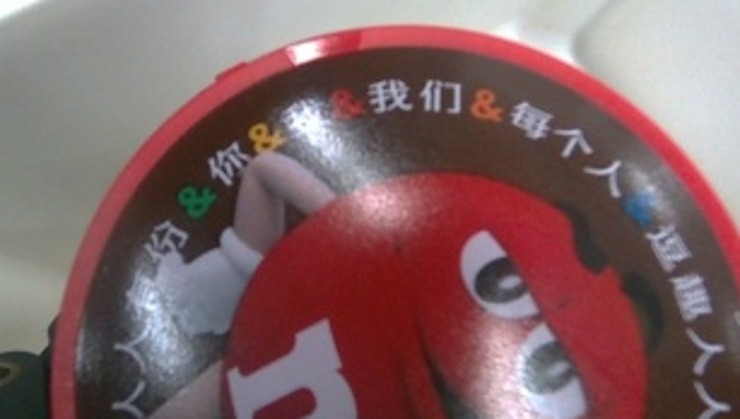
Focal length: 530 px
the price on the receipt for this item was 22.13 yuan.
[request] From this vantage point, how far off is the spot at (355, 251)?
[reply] ~6.1 centimeters
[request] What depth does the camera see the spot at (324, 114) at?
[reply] ~6.5 centimeters
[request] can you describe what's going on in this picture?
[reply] a round, shiny container with a red rim fills most of the view, sitting against a pale, smooth surface. its brown face has a red m&m's cartoon character on it, with white chinese characters and colorful ampersands curving around the edge. a bit of something dark pokes in at the lower left.
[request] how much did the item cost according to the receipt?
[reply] it cost 22.13 yuan.
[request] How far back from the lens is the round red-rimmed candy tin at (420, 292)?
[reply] ~6.1 centimeters
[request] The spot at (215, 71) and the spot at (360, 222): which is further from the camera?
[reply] the spot at (215, 71)
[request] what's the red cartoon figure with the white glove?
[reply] a red m&m's character
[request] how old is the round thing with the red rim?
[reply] i can't tell its age from the photo.
